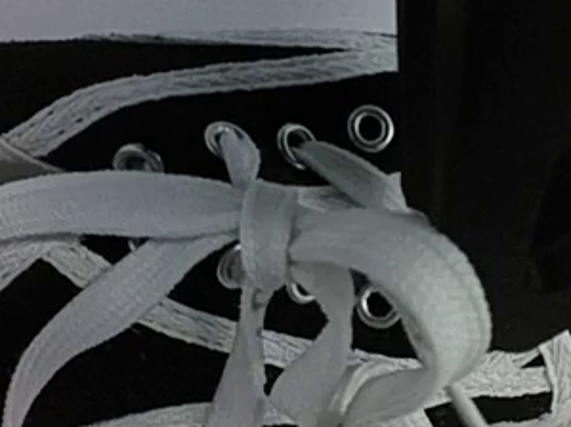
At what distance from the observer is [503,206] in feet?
0.193

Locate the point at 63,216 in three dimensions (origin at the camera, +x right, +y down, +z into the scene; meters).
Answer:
(-0.030, 0.001, 0.086)

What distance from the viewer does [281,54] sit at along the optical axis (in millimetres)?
113

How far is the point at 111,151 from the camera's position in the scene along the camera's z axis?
3.93 inches

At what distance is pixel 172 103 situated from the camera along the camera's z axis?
4.16 inches

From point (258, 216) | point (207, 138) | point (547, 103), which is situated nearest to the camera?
point (547, 103)

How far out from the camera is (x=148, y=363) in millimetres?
107

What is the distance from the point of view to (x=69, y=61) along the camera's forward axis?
10.8 centimetres

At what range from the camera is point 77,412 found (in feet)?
0.359

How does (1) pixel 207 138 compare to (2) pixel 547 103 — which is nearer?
(2) pixel 547 103

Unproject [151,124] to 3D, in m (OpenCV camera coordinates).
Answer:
(-0.022, -0.014, 0.103)

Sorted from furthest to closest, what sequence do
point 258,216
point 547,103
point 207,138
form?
point 207,138 > point 258,216 > point 547,103

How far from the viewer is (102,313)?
9.0 cm

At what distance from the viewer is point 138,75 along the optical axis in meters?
0.107

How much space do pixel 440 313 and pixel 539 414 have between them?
69mm

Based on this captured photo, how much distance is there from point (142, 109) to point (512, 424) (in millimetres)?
93

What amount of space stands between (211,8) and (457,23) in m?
0.144

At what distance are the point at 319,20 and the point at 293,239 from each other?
4.50 inches

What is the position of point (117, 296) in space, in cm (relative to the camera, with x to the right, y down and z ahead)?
(-2.4, 1.2, 9.0)

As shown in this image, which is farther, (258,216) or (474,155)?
(258,216)

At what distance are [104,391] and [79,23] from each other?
0.113 metres

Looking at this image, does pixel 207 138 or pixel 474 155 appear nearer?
pixel 474 155
